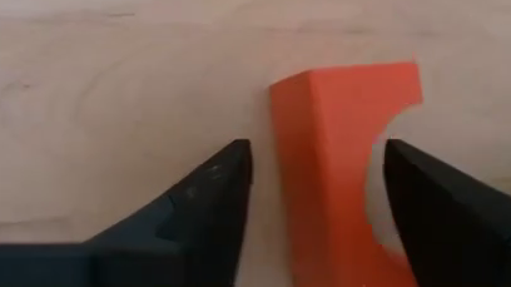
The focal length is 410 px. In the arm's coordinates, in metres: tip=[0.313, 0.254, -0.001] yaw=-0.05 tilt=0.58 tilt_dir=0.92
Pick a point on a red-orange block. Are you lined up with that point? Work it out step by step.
Red-orange block: pixel (341, 176)
Going straight down, the gripper lands at: (312, 163)
Error right in the picture ≈ -0.002 m
Error up in the picture ≈ -0.002 m
Picture right, in the arm's axes = (cos(yaw), sin(yaw)) = (cos(-0.05), sin(-0.05)) = (0.999, -0.050)
Picture up, in the arm's axes = (-sin(yaw), cos(yaw)) = (0.050, 0.999)
Move = error right · picture right + error up · picture up = -0.002 · (0.999, -0.050) + (-0.002) · (0.050, 0.999) = (-0.002, -0.002) m
Target = tip + move = (0.313, 0.254) + (-0.002, -0.002) = (0.311, 0.252) m
Length of the move = √((-0.002)² + (-0.002)²) = 0.003 m
Lined up (within 0.02 m)? 0.003 < 0.02, so yes
